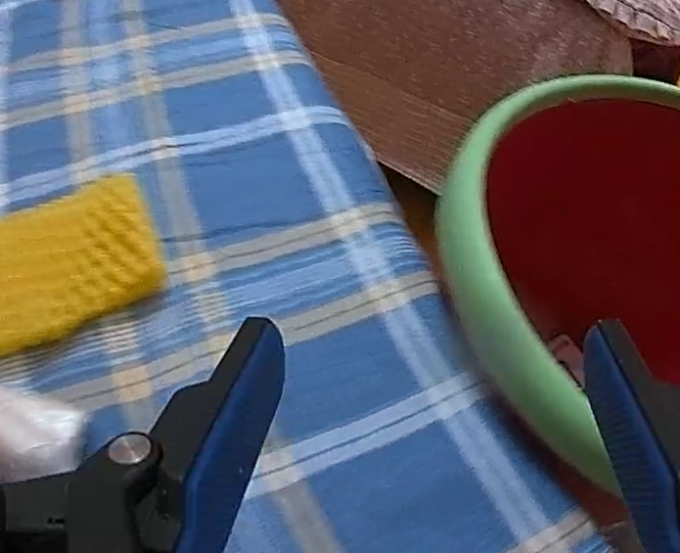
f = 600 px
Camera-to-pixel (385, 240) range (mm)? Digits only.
254
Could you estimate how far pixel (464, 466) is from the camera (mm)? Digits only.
207
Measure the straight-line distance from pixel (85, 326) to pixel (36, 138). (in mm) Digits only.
108
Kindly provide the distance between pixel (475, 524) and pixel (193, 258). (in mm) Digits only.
146
